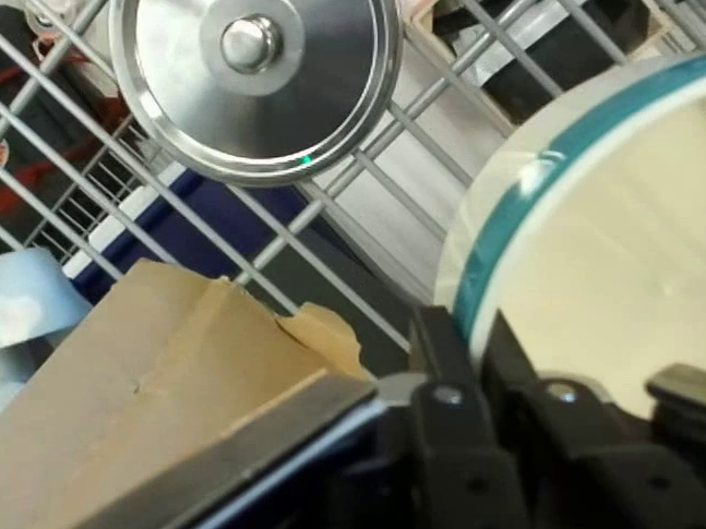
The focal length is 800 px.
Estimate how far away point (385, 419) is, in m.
0.126
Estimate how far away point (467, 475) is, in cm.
9.8
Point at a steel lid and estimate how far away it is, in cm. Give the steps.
Pixel: (258, 43)
Opposite edges: (110, 35), (398, 35)
Span in the image = 398 - 110 = 288 px
Actual span ~ 9.8 cm
Distance = focal length * actual span / span in the image = 800 * 9.8 / 288 = 27.2 cm
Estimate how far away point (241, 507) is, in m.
0.098
